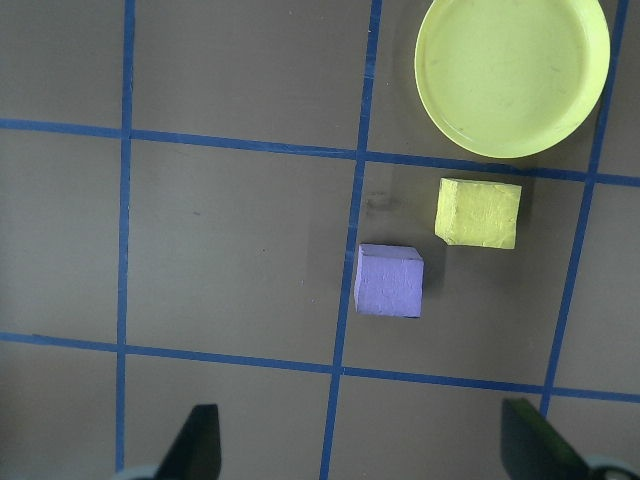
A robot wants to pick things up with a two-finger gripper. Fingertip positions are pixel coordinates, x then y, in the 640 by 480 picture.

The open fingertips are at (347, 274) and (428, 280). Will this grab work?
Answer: Yes

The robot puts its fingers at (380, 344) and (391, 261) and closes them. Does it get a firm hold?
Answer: No

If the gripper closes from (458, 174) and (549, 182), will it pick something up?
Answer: No

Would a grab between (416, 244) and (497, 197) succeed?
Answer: No

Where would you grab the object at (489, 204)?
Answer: [[470, 250], [484, 170]]

